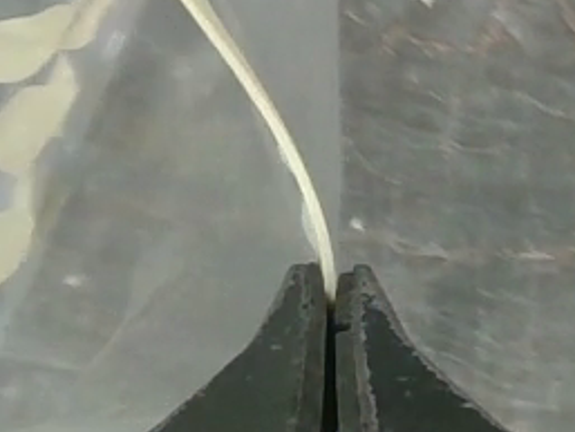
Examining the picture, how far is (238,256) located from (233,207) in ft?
0.055

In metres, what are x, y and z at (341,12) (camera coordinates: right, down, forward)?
(0.018, -0.067, 0.315)

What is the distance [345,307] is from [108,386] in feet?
0.704

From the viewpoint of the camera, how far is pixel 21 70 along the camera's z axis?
0.360 m

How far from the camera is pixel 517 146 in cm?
27.8

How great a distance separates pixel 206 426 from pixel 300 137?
0.233 m

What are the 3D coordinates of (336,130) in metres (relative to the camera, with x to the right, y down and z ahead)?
(0.016, -0.027, 0.308)

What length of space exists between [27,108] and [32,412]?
10.9 cm

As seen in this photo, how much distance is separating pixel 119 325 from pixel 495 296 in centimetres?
12.8

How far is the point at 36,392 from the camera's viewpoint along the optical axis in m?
0.334

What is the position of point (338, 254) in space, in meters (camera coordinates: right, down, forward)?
(0.016, 0.011, 0.299)

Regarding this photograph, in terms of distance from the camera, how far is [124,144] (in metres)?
0.341

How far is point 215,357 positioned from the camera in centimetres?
30.9

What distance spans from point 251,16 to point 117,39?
0.052 meters

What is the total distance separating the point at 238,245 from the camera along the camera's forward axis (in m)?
0.316

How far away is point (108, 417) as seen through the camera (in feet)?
1.054

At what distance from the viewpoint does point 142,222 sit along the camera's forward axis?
0.332 meters

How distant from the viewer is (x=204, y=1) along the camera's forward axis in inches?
13.27
